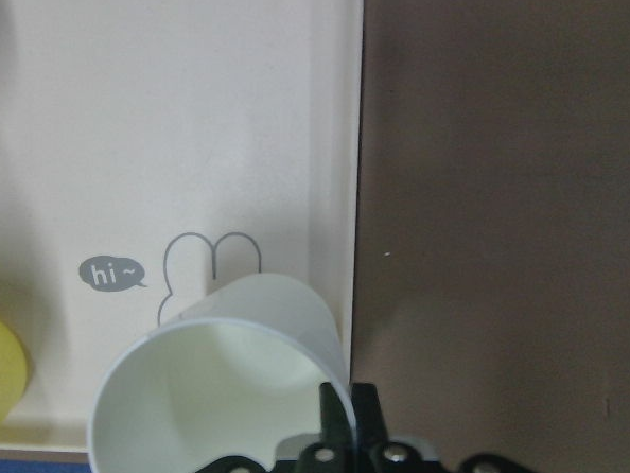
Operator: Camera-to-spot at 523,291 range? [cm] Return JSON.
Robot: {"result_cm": 21.3}
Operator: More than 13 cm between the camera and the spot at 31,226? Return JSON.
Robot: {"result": true}
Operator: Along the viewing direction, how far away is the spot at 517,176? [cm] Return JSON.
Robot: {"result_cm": 20.2}
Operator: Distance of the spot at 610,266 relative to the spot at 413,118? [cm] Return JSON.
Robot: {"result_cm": 10.6}
